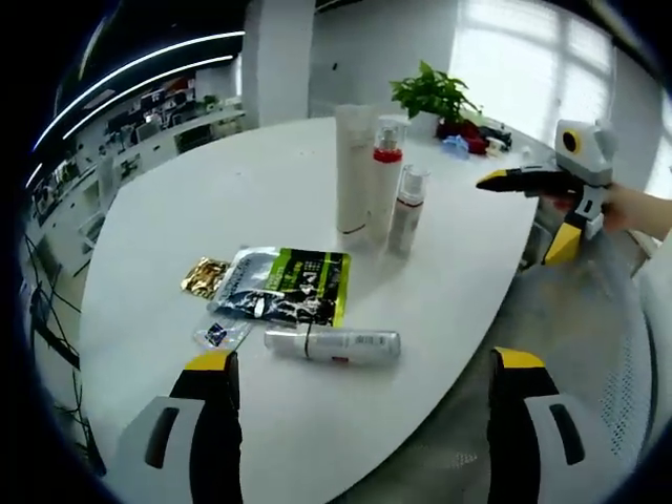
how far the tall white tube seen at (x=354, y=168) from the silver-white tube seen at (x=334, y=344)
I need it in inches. My estimate is 7 inches.
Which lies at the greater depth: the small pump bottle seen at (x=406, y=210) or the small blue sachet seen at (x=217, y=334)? The small pump bottle is more distant.
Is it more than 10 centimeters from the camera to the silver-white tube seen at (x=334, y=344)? Yes.
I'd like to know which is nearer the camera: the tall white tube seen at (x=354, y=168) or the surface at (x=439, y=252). The closer one is the tall white tube seen at (x=354, y=168).
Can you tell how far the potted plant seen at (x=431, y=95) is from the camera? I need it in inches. The potted plant seen at (x=431, y=95) sits about 28 inches away.
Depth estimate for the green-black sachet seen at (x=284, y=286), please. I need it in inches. I'd say 10 inches.
